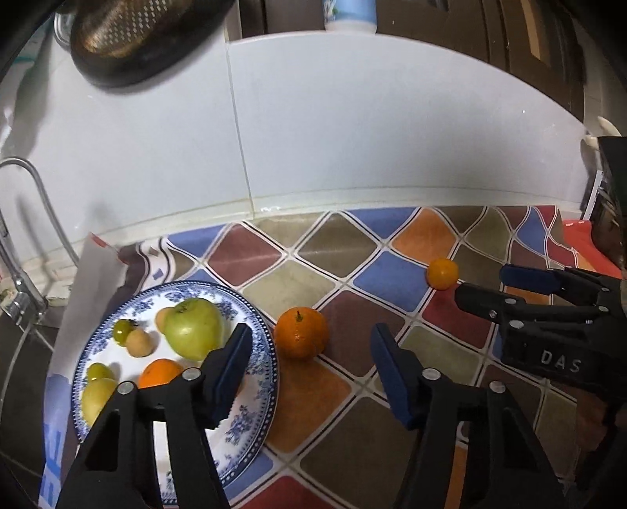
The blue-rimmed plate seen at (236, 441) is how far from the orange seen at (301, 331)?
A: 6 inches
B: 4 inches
B
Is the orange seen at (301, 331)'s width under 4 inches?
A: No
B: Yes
B
